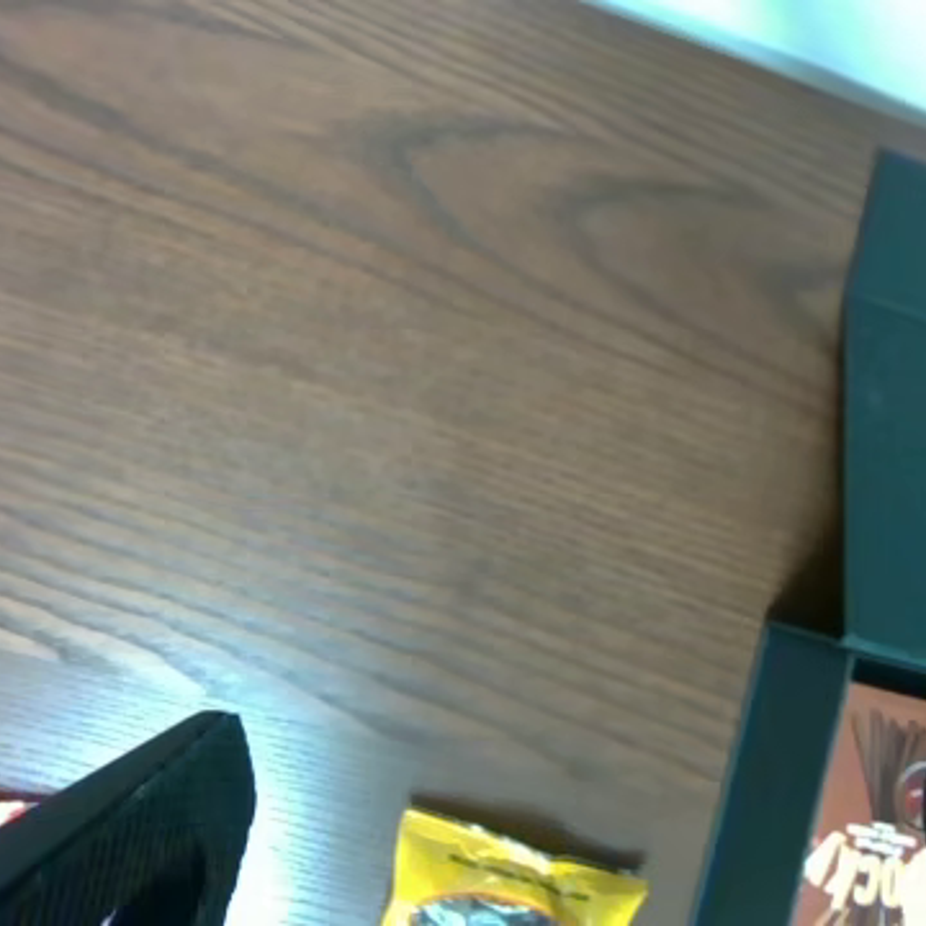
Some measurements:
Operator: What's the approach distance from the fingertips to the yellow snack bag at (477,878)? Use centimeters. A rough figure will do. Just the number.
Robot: 17
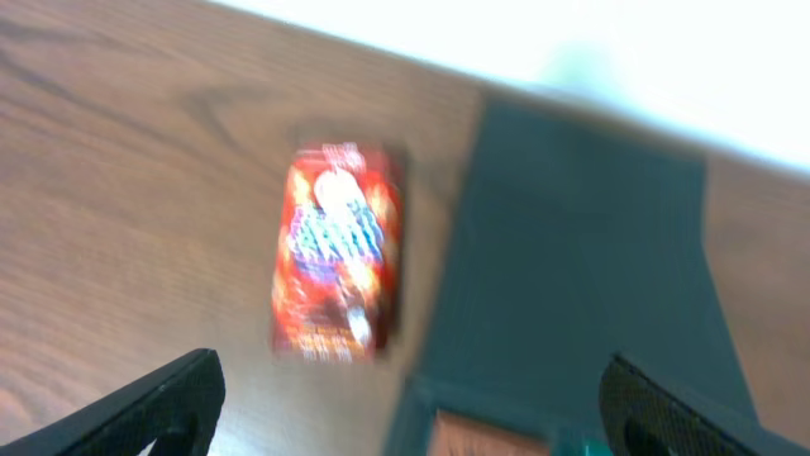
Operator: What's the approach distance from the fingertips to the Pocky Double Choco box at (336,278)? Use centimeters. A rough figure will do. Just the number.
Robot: 16
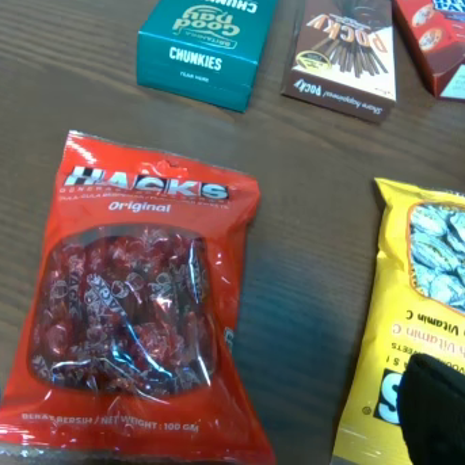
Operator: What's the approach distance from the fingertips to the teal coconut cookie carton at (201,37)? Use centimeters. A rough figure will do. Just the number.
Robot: 23
